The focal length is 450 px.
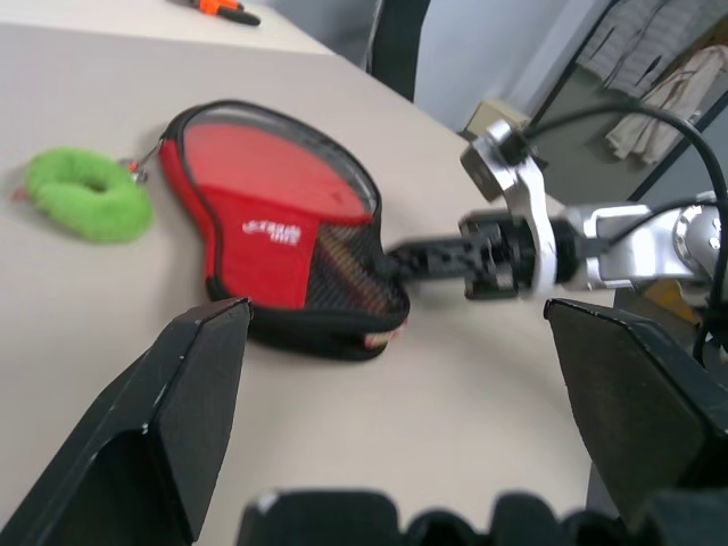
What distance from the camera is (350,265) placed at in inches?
11.96

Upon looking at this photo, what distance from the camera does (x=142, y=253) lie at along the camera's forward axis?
0.254 meters

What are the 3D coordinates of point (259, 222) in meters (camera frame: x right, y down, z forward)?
(-0.067, -0.035, 0.294)

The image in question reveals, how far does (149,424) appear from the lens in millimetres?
58

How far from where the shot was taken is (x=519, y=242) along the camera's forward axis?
279 millimetres

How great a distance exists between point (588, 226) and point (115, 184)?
29.3 centimetres

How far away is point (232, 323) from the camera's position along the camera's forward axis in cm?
9.2

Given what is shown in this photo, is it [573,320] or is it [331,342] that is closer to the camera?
[573,320]

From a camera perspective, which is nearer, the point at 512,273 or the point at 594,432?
the point at 594,432

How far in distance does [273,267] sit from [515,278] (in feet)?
0.498

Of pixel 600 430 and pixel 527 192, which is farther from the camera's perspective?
pixel 527 192

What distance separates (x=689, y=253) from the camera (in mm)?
270

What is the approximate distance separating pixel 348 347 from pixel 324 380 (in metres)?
0.023

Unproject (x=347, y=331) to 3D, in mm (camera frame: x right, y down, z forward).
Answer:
(-8, 32, 253)

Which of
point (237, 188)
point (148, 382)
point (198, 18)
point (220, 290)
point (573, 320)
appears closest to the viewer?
point (148, 382)

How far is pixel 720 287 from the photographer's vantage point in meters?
0.267

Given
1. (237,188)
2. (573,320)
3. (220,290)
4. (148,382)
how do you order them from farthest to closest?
(237,188)
(220,290)
(573,320)
(148,382)

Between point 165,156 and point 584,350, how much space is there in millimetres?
300

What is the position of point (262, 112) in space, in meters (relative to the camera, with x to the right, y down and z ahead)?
(-0.094, -0.156, 0.422)

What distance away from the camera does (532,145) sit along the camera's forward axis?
0.876ft

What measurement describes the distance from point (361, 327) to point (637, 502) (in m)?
0.190

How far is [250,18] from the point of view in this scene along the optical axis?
0.740 m

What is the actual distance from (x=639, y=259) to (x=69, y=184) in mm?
351
